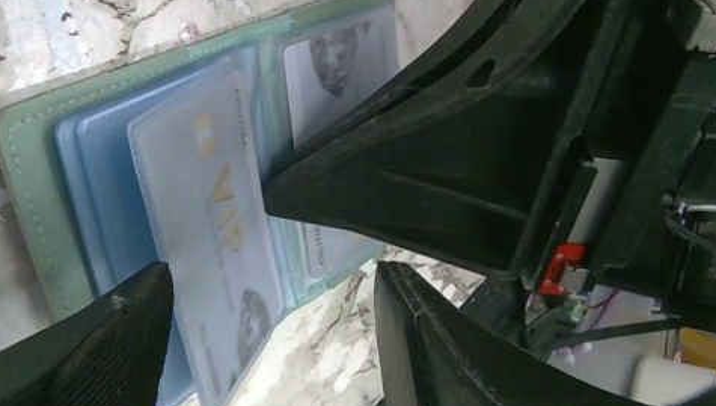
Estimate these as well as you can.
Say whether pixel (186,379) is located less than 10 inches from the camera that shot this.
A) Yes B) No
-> A) Yes
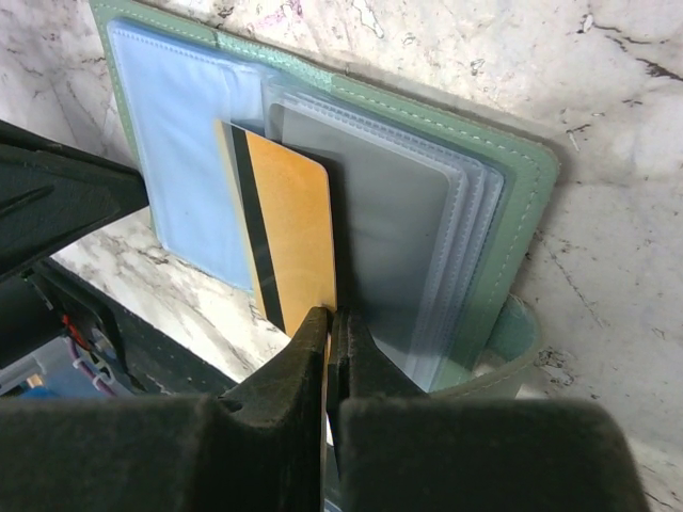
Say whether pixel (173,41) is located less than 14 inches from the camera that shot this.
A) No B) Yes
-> B) Yes
